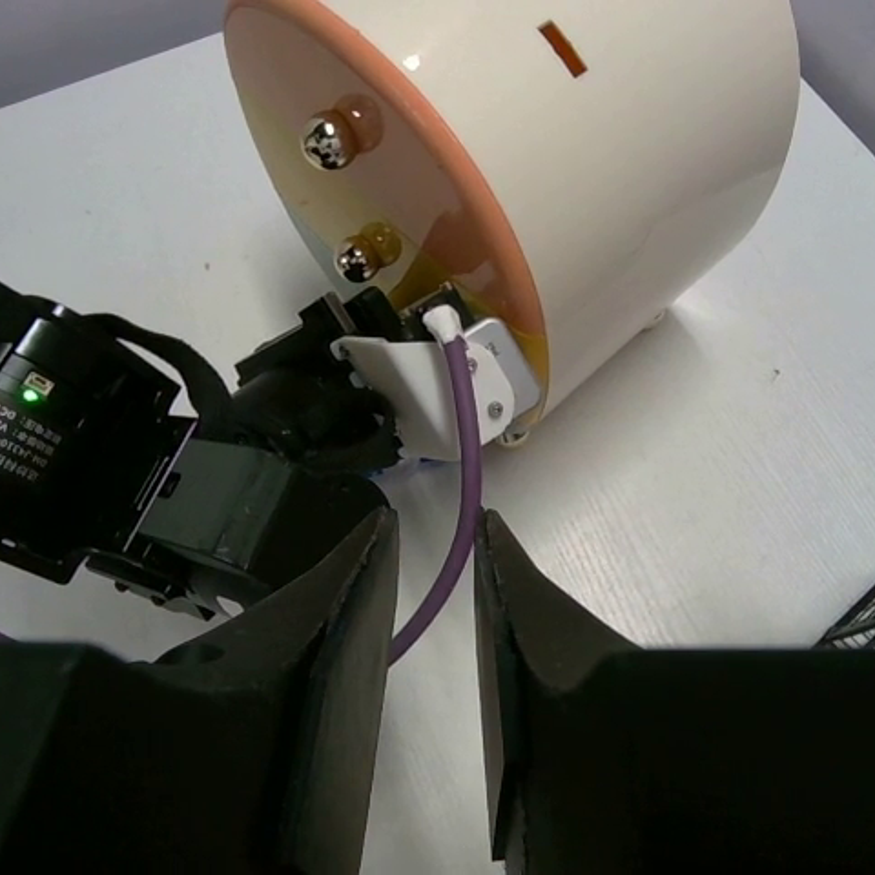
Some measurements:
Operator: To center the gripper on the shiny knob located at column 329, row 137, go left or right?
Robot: left
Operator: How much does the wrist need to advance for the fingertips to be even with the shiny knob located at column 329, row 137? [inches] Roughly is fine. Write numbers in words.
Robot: seven inches
